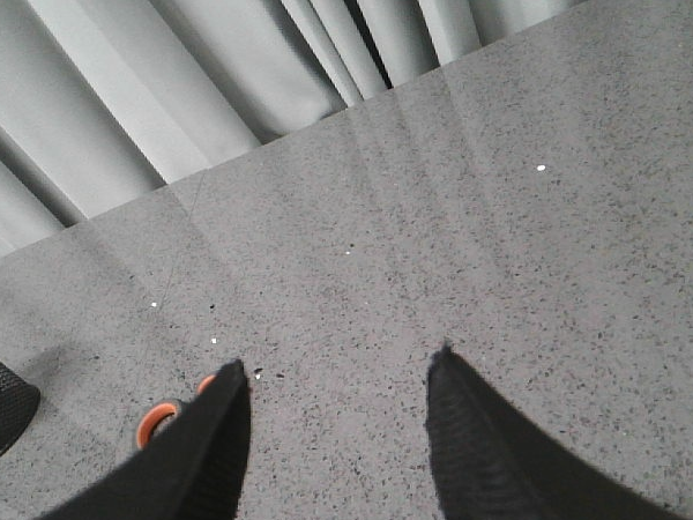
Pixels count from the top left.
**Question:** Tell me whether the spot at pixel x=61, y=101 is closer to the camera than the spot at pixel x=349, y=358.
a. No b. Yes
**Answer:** a.

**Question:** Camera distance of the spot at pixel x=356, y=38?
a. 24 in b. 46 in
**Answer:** a.

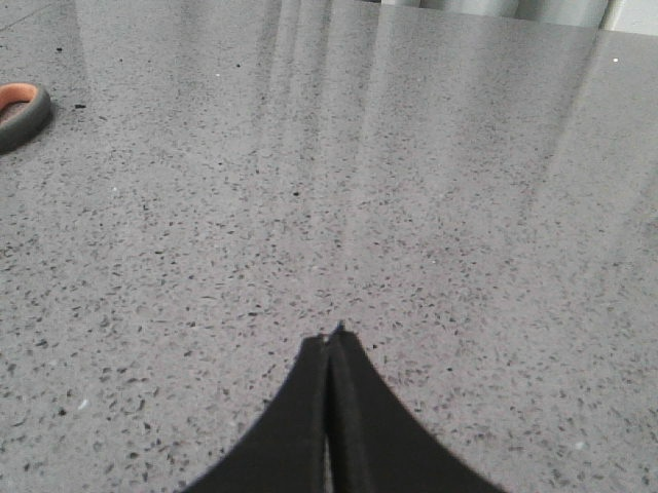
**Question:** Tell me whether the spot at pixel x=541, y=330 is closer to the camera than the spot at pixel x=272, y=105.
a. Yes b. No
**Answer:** a.

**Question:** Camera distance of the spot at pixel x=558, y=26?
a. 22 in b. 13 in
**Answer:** a.

